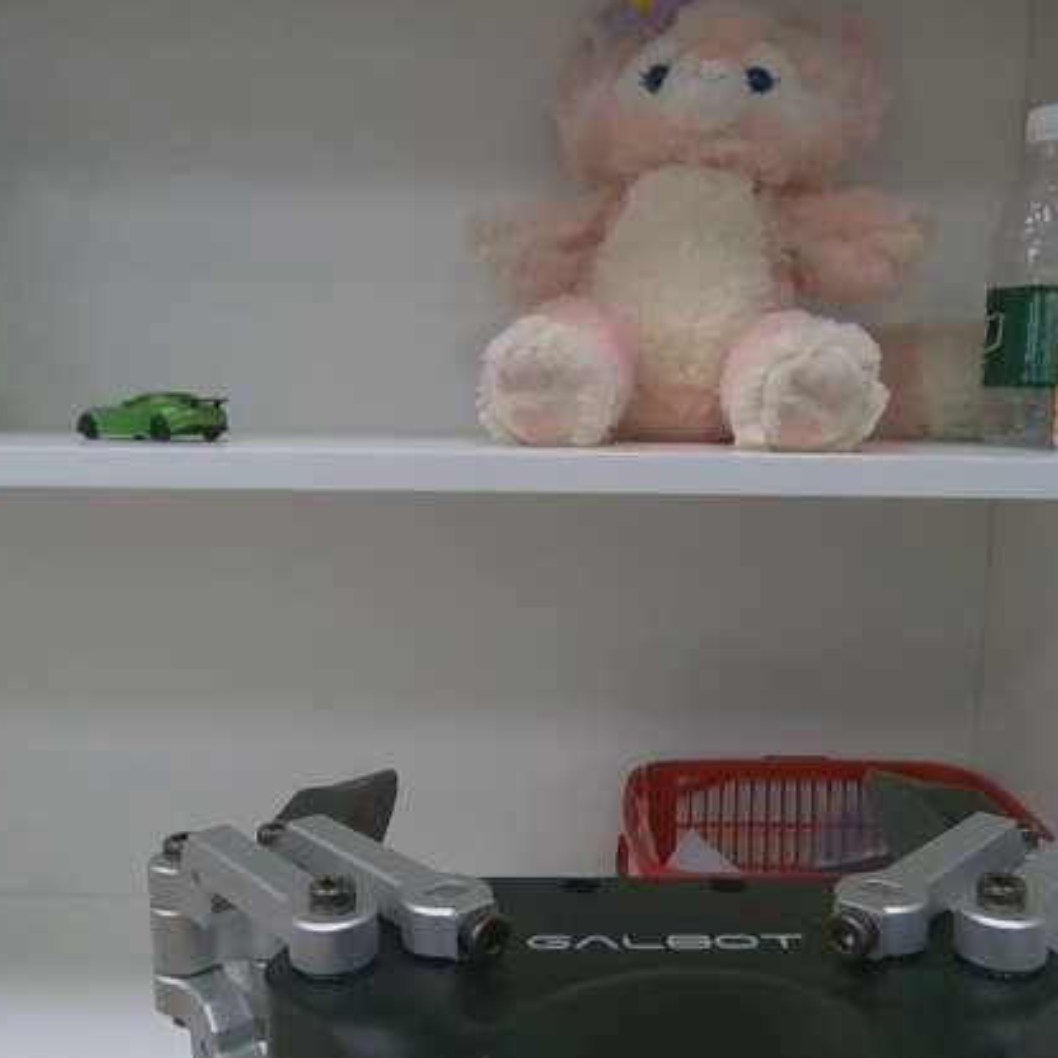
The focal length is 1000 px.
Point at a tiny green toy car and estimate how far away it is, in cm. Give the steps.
Pixel: (161, 413)
Edges: (80, 414), (227, 417)
Apparent size = √((227 - 80)² + (417 - 414)²) = 147 px
Physical size ≈ 7.7 cm
Depth = focal length × physical size / apparent size = 1000 × 7.7 / 147 = 52.4 cm
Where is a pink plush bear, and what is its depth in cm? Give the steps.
Pixel: (710, 120)
Edges: (528, 213), (917, 221)
Apparent size = √((917 - 528)² + (221 - 213)²) = 389 px
Physical size ≈ 21.1 cm
Depth = focal length × physical size / apparent size = 1000 × 21.1 / 389 = 54.2 cm
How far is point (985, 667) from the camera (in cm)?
69.7
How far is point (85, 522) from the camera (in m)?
0.691
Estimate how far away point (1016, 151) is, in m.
0.646
